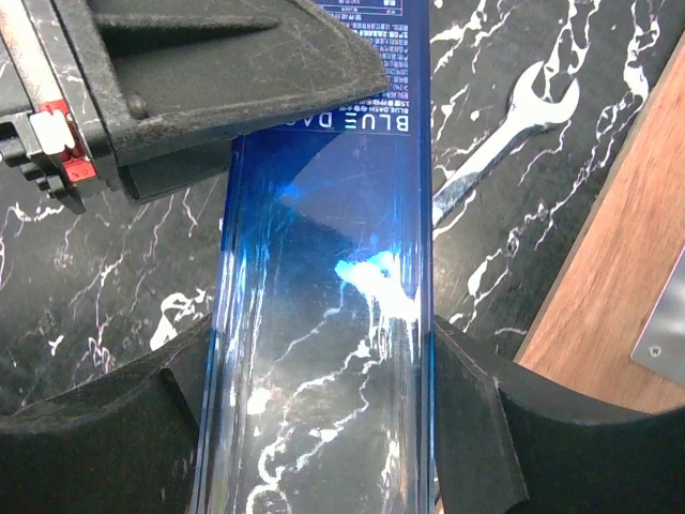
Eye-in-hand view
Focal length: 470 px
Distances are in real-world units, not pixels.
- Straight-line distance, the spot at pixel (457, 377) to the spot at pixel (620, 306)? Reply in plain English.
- About 28.5 centimetres apart.
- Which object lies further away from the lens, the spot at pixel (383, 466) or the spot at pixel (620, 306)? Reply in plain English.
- I think the spot at pixel (620, 306).
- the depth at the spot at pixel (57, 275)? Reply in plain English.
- Depth: 35.1 centimetres.
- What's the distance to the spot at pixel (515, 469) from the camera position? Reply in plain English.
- I'd estimate 7.1 centimetres.
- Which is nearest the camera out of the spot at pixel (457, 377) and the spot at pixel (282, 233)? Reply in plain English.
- The nearer one is the spot at pixel (457, 377).
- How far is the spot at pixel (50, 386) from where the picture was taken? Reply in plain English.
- Approximately 34.7 centimetres.
